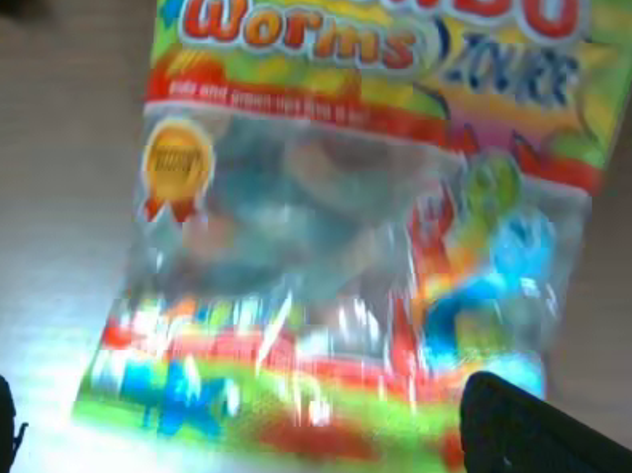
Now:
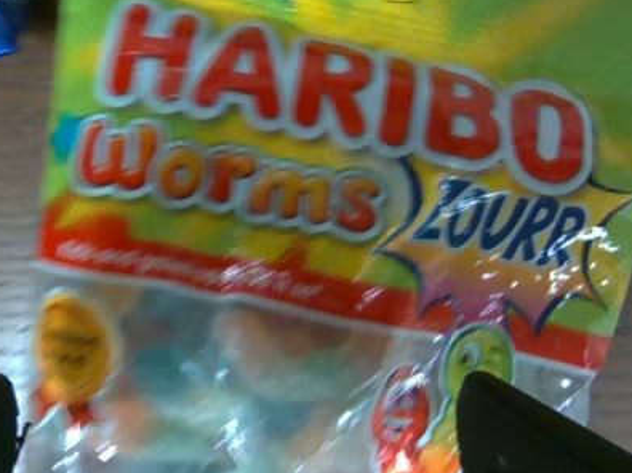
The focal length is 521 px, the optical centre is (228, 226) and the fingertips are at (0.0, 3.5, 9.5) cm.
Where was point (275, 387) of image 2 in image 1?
[333, 196]
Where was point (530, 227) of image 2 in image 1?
[534, 72]
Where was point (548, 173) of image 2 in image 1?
[548, 29]
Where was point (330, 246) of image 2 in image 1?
[377, 82]
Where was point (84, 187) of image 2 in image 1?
[189, 39]
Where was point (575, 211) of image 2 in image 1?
[570, 60]
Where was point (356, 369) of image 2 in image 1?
[396, 184]
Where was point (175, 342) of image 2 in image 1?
[256, 161]
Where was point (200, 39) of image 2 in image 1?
out of view
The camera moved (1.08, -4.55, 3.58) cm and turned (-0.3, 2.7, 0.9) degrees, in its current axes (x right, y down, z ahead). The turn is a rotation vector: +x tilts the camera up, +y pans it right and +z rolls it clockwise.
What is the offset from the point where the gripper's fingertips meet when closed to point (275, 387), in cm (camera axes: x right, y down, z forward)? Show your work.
Same point in image 1: (333, 196)
Lens distortion: small
Corrected for the turn = (333, 196) rotated by (0.3, -2.7, -0.9) degrees = (307, 192)
Parallax in y = 192 - 387 = -195 px
Pixels from centre = 192 - 226 = -34 px
Depth = (focal length * move down - pixels from centre * move ahead) / parallax = (521 * (-4.55) - (-34) * 3.58) / (-195) = (-2370.55 - (-121.72)) / (-195) = -2248.83 / (-195) = 11.5 cm
Right of the camera = (x - centre x) * depth / focal length = (275 - 228) * 11.5 / 521 = 1.0 cm
Down from the camera = (y - centre y) * depth / focal length = (387 - 226) * 11.5 / 521 = 3.6 cm
Offset = (right, down, depth) - fingertips = (1.0, 3.6, 11.5) - (0.0, 3.5, 9.5) = (1.0, 0.1, 2.0) cm
Would the fingertips close on that exact spot? no
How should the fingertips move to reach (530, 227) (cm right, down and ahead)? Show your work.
Same point in image 1: (534, 72)
Lens distortion: small
Corrected for the turn = (534, 72) rotated by (0.3, -2.7, -0.9) degrees = (500, 69)
Parallax in y = 69 - 227 = -158 px
Pixels from centre = 69 - 226 = -157 px
Depth = (focal length * move down - pixels from centre * move ahead) / parallax = (521 * (-4.55) - (-157) * 3.58) / (-158) = (-2370.55 - (-562.06)) / (-158) = -1808.49 / (-158) = 11.4 cm
Right of the camera = (x - centre x) * depth / focal length = (530 - 228) * 11.4 / 521 = 6.6 cm
Down from the camera = (y - centre y) * depth / focal length = (227 - 226) * 11.4 / 521 = 0.0 cm
Offset = (right, down, depth) - fingertips = (6.6, 0.0, 11.4) - (0.0, 3.5, 9.5) = (6.6, -3.5, 1.9) cm
Would the fingertips close on that exact spot? no
